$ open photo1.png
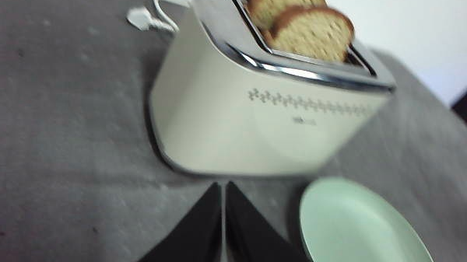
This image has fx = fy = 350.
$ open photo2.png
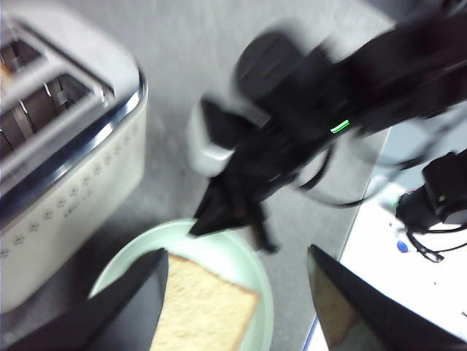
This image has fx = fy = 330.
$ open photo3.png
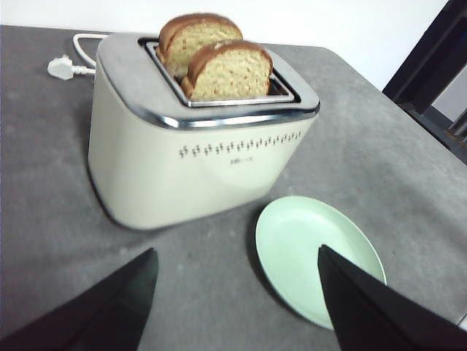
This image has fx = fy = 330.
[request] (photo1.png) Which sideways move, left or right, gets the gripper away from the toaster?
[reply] left
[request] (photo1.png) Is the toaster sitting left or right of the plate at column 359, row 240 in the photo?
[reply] left
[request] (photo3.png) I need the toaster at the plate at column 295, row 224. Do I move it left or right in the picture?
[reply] right
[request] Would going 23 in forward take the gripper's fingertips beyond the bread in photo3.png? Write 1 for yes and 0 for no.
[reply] 1
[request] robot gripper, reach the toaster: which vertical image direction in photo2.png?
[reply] up
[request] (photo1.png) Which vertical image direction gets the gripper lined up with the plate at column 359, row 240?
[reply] down
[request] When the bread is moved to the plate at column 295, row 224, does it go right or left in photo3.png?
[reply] right
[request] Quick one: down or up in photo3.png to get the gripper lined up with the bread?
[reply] up
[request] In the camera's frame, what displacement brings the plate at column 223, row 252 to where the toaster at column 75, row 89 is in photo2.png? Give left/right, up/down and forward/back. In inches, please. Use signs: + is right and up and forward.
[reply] (-5.1, +6.5, -2.9)
